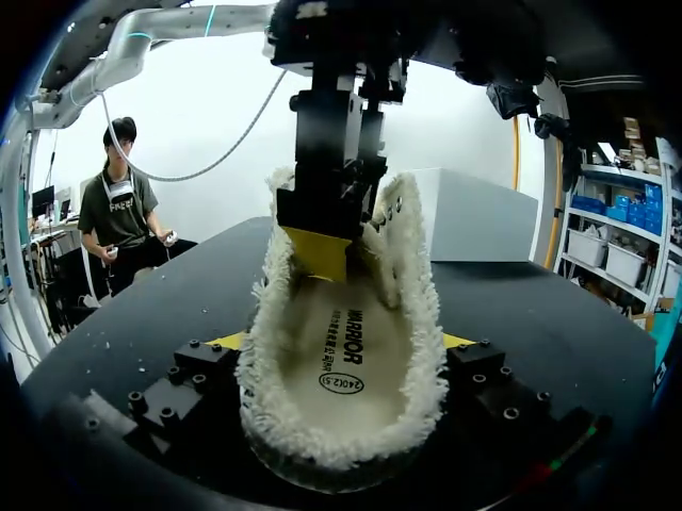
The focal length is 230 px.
Prompt: How far away does the point at (456, 139) sit from the point where this was shot?
a. 15 centimeters
b. 31 centimeters
c. 63 centimeters
d. 130 centimeters
Response: d.

Prompt: How far away does the point at (405, 193) sit from the point where this was shot?
a. 12 centimeters
b. 7 centimeters
Response: a.

Prompt: How far away does the point at (243, 157) sit from the point where this was shot?
a. 88 centimeters
b. 207 centimeters
c. 135 centimeters
d. 58 centimeters
Response: c.

Prompt: How far away does the point at (354, 411) sit from the point where this was shot?
a. 6 centimeters
b. 9 centimeters
Response: a.

Prompt: How far away does the point at (364, 349) sit from the point where this was shot?
a. 10 centimeters
b. 6 centimeters
Response: a.

Prompt: How far away does the point at (512, 315) sit from the point where this was shot?
a. 30 centimeters
b. 17 centimeters
Response: b.

Prompt: How far away from the viewer does the point at (434, 367) sit?
a. 13 centimeters
b. 6 centimeters
Response: b.

